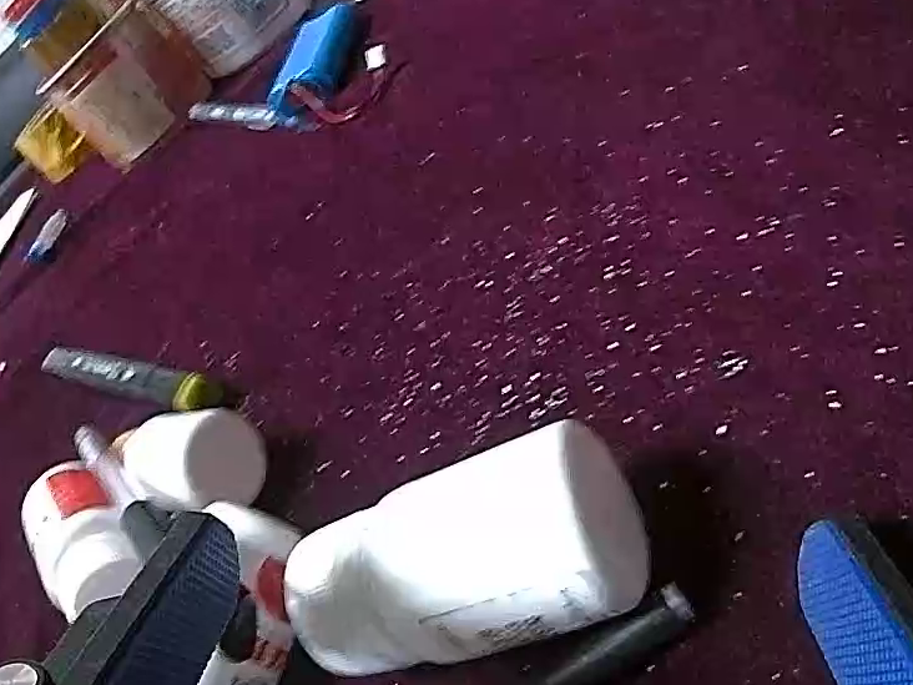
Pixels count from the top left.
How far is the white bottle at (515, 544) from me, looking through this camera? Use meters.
Approximately 0.12m.
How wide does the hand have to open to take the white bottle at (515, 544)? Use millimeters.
Approximately 32mm.
